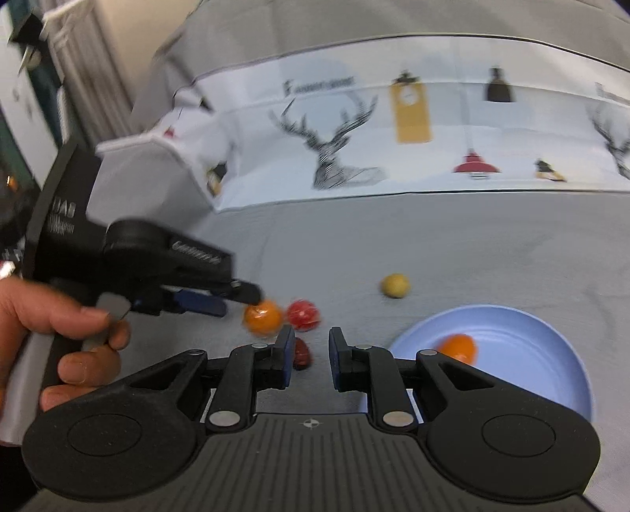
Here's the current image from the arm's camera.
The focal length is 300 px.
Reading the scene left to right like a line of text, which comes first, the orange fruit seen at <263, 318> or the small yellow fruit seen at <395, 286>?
The orange fruit
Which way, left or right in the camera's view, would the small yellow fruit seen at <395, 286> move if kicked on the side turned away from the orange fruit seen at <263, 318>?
Left
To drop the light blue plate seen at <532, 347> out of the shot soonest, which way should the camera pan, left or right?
Left
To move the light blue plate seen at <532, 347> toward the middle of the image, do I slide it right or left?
Left
